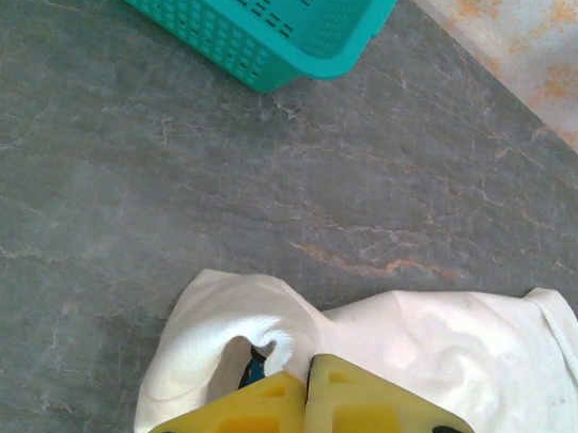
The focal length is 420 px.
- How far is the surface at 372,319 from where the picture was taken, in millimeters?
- Looks like 329 millimeters.
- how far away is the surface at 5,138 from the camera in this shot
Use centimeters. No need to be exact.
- Somewhere near 29 centimeters.
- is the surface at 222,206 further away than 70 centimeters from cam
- no
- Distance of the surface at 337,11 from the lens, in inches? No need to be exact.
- About 14 inches from the camera.
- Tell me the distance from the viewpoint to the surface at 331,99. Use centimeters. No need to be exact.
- Close to 39 centimeters.
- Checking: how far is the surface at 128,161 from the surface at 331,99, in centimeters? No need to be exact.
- approx 19 centimeters
